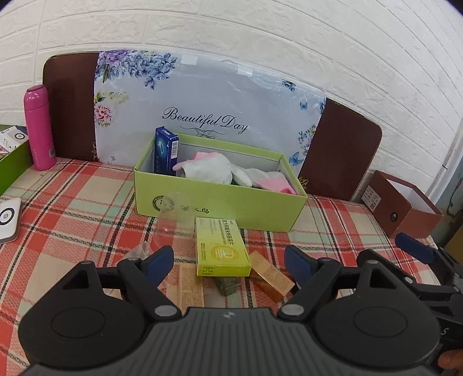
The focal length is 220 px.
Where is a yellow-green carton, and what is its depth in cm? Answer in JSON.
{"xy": [222, 255], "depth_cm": 26.6}
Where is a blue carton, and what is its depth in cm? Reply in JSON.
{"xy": [166, 141], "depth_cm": 36.0}
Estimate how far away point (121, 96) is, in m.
0.360
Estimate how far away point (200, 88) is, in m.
0.373
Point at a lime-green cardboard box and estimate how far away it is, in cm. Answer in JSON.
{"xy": [254, 208], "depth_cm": 34.8}
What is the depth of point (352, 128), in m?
0.444
